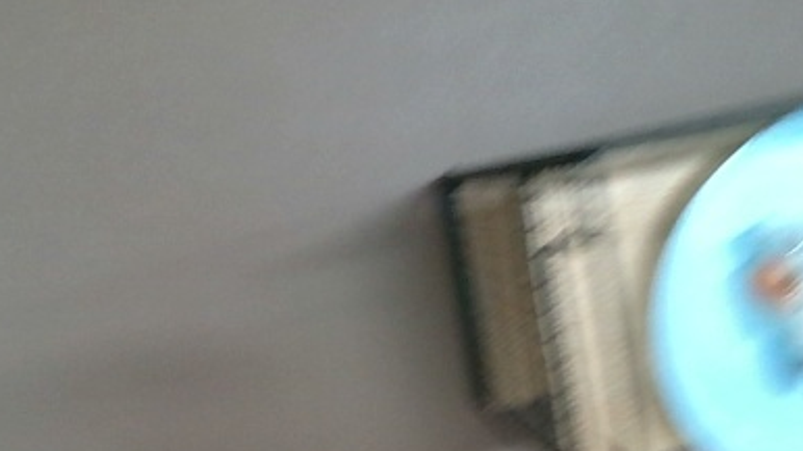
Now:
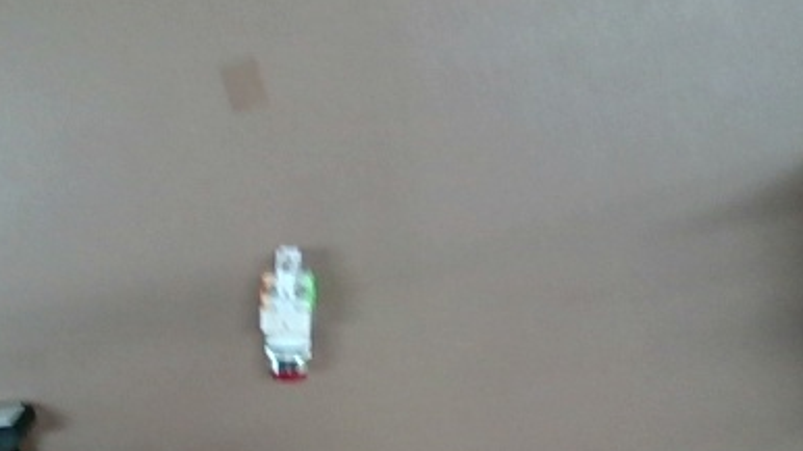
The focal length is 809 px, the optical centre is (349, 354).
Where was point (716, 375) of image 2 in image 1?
[327, 413]
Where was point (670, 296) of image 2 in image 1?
[272, 336]
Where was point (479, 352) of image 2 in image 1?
[86, 399]
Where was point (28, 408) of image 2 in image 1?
out of view
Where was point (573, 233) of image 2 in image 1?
[168, 278]
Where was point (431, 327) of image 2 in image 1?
[33, 376]
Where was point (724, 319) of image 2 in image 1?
[328, 357]
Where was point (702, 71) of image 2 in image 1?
[276, 119]
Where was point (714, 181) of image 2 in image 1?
[301, 224]
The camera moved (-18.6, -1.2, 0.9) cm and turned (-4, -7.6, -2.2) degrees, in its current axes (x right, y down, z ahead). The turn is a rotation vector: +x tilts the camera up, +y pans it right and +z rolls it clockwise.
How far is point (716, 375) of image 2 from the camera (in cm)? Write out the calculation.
Same point in image 1: (327, 413)
Lens distortion: small
With the camera's turn undone = (327, 413) rotated by (4, 7.6, 2.2) degrees = (433, 358)
Disparity in x = 433 - 716 = -283 px
Pixels from centre = 433 - 349 = 84 px
Depth = (focal length * move right - pixels from centre * move ahead) / disparity = (809 * (-18.6) - 84 * 0.9) / (-283) = (-15047.4 - 75.6) / (-283) = -15123 / (-283) = 53.4 cm
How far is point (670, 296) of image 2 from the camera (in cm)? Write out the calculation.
Same point in image 1: (272, 336)
Lens distortion: small
With the camera's turn undone = (272, 336) rotated by (4, 7.6, 2.2) degrees = (381, 279)
Disparity in x = 381 - 670 = -289 px
Pixels from centre = 381 - 349 = 32 px
Depth = (focal length * move right - pixels from centre * move ahead) / disparity = (809 * (-18.6) - 32 * 0.9) / (-289) = (-15047.4 - 28.8) / (-289) = -15076.2 / (-289) = 52.2 cm
